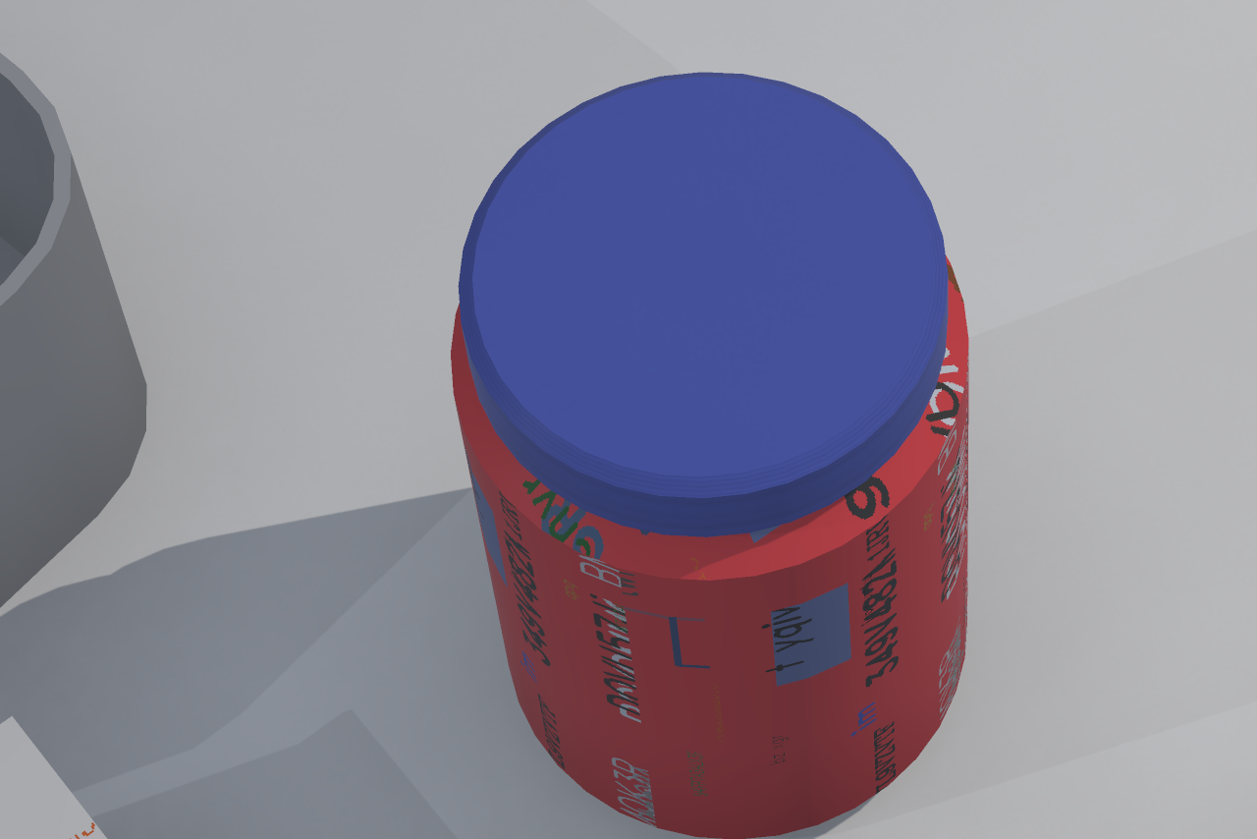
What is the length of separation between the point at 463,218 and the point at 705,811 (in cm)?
11.7

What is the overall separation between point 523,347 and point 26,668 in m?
0.14

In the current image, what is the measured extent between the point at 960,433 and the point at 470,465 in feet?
0.21

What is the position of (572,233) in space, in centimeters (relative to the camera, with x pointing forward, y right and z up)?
(59.6, -0.7, 2.4)

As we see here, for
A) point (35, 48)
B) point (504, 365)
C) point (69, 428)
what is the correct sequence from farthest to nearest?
point (35, 48) → point (69, 428) → point (504, 365)

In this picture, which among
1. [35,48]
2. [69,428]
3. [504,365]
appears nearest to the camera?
[504,365]

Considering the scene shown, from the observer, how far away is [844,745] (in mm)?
650

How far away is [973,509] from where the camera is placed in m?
0.70

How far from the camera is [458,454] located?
27.93 inches

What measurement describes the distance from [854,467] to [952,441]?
2.4cm

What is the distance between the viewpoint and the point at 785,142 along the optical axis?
1.971 ft

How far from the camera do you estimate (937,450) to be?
0.60 metres

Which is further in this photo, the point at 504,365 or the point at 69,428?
the point at 69,428

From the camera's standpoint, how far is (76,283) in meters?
0.66

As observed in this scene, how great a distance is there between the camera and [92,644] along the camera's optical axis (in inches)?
27.48

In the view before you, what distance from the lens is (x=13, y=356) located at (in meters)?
0.66

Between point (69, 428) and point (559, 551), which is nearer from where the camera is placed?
point (559, 551)

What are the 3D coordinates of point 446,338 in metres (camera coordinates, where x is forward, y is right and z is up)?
(0.719, -0.028, 0.013)

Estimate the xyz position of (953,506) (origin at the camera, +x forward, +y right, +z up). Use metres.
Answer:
(0.623, 0.044, -0.012)

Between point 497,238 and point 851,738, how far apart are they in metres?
0.10

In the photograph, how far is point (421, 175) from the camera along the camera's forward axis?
0.73 metres

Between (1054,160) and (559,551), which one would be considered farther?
(1054,160)
